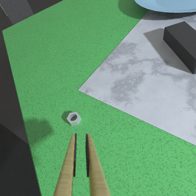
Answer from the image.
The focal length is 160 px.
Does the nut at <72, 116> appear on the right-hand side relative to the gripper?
no
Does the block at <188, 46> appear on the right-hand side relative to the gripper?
yes
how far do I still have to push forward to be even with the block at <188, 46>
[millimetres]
94
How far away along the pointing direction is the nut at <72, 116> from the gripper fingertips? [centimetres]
7.3
